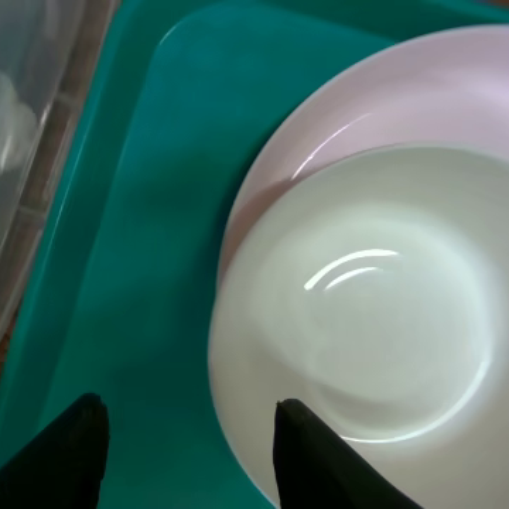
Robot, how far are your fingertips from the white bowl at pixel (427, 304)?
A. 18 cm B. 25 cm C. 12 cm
C. 12 cm

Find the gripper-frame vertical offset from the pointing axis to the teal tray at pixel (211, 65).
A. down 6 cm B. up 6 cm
B. up 6 cm

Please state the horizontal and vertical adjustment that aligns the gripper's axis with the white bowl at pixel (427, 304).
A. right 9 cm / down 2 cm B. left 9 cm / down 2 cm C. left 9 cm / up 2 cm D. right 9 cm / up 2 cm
A. right 9 cm / down 2 cm

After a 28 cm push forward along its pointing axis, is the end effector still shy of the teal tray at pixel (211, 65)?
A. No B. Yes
A. No

